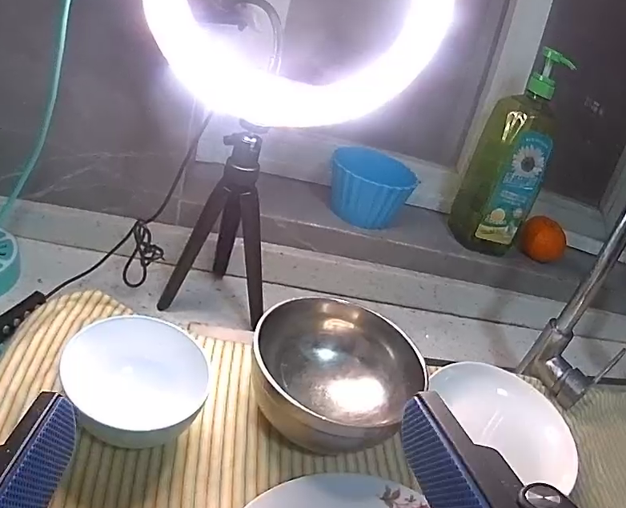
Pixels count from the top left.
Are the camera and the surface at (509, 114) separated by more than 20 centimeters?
yes
